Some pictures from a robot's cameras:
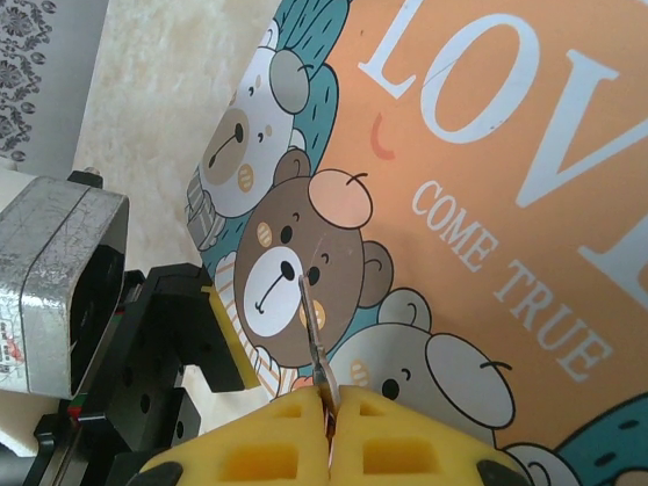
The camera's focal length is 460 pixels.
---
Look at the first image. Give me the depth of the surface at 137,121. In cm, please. Its depth is about 39.6 cm.
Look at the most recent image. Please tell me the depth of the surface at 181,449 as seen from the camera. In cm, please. It's 6.8 cm away.
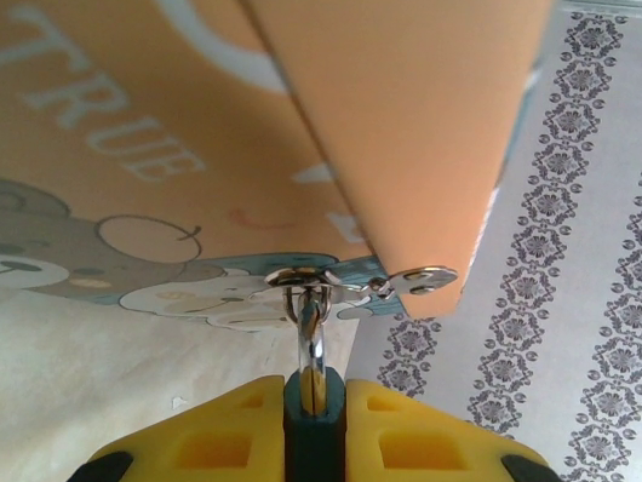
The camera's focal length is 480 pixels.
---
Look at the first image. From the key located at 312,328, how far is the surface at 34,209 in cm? Roughly 7.1 cm in a straight line.
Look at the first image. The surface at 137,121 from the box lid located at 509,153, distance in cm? 38.2 cm or so.
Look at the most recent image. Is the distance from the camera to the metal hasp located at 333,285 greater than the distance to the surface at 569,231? No.
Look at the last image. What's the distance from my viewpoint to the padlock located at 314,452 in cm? It's about 7.4 cm away.
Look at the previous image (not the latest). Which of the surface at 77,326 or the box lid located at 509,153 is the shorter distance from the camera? The box lid located at 509,153, I think.
